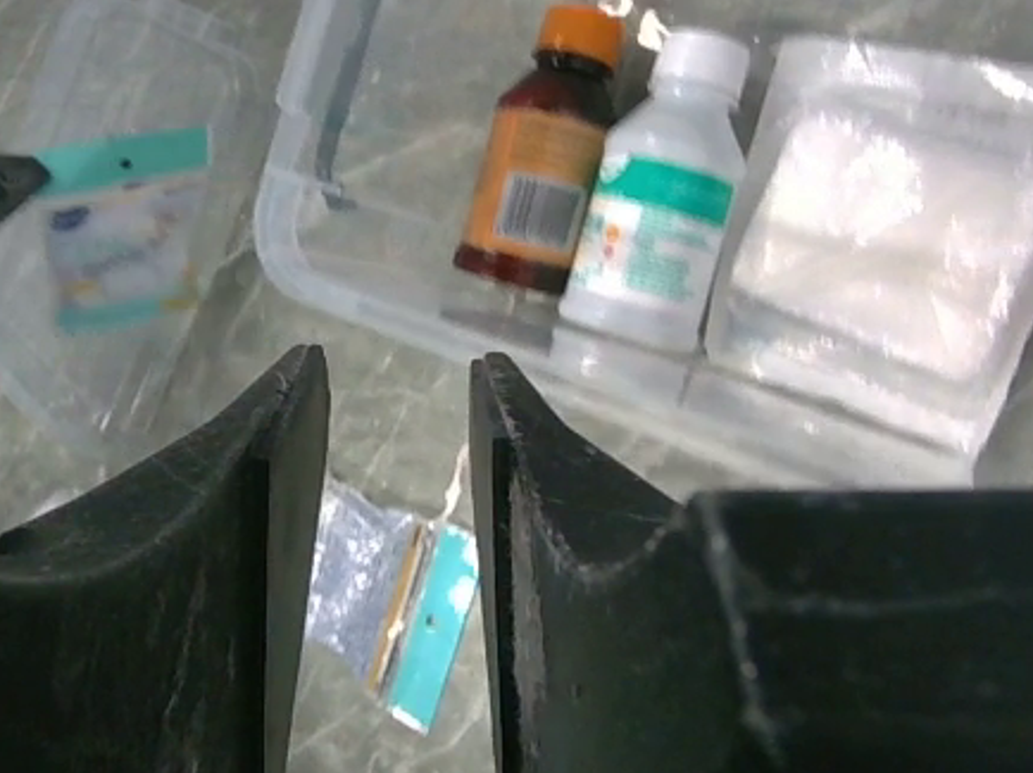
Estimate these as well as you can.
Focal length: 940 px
(1) Which way should the gripper drift, right or left, to bump into the white bottle located at [672, 160]?
Solution: right
(2) If the white gauze pack drifted to the left in the image, would it gain clearance from the white bottle located at [672, 160]?
Solution: no
(3) Reading the picture like a line of English text, which of the white gauze pack or the white cap located at [693, 58] would you reach first?
Solution: the white cap
(4) If you pan a magnifier downward starting at the photo's top edge, which of the white gauze pack or the orange cap located at [577, 29] does it pass over first?
Solution: the orange cap
